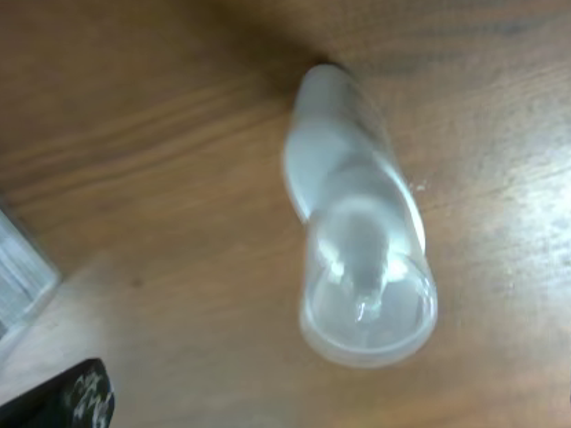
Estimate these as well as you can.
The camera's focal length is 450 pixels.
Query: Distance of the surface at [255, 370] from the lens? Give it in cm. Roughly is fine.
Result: around 31 centimetres
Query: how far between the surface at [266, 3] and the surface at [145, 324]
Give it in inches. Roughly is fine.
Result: around 8 inches
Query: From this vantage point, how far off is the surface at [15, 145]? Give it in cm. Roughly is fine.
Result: around 24 centimetres
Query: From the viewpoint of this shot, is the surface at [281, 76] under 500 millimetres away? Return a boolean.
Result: true
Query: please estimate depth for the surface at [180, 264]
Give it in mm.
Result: around 268 millimetres
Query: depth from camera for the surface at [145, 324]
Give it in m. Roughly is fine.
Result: around 0.29 metres
